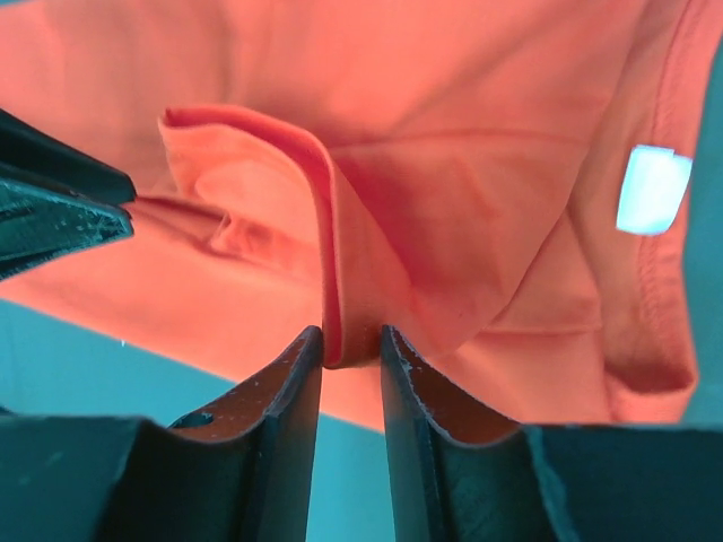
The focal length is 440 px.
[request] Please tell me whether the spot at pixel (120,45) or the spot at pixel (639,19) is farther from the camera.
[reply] spot at pixel (120,45)
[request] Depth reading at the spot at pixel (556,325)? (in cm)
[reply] 16.3
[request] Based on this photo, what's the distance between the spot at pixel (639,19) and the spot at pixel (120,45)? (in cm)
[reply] 25.9
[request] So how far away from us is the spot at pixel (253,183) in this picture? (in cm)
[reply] 19.1
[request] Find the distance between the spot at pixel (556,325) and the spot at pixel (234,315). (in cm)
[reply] 16.8
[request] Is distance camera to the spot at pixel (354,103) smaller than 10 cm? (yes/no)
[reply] No.
